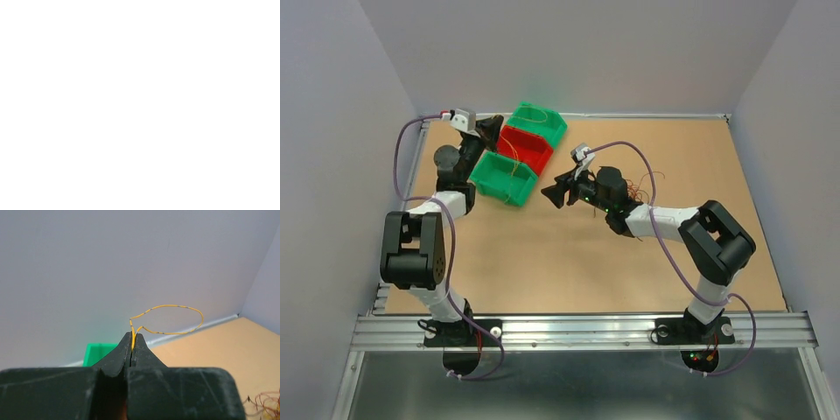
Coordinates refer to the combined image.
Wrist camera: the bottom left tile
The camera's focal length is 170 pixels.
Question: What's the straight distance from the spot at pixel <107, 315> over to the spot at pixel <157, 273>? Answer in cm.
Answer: around 18.8 cm

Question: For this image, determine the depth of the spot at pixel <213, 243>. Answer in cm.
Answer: around 54.7 cm

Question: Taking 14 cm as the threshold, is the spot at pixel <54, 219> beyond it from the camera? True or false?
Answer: true

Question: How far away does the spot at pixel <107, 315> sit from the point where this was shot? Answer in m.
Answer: around 0.481 m

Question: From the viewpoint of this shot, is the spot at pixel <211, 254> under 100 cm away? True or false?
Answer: true

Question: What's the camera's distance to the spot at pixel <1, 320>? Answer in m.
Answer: around 0.356 m

